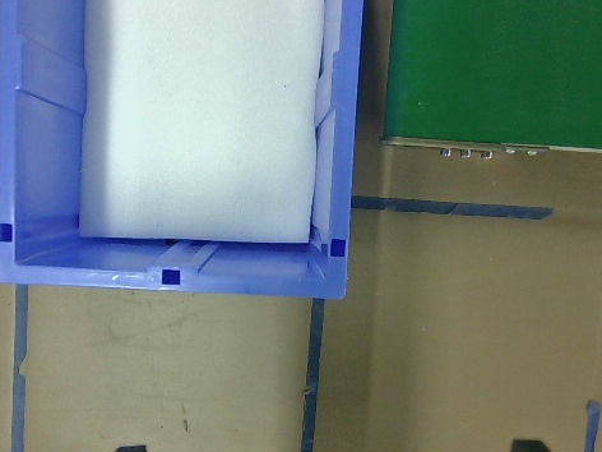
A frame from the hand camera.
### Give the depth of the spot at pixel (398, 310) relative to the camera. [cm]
47.9

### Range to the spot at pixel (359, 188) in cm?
47.1

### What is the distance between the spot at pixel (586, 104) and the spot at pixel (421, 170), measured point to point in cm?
12.2

